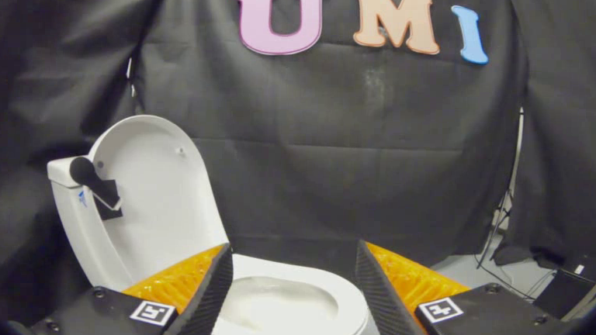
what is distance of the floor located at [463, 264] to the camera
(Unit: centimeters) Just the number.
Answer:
96.2
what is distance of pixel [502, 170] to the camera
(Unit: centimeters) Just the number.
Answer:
85.4
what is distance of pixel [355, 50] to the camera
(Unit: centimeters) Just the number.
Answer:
70.6
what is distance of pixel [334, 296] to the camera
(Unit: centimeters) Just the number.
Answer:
43.3
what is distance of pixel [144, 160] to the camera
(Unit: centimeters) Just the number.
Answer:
44.7
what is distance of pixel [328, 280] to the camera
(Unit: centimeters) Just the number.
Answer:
48.5
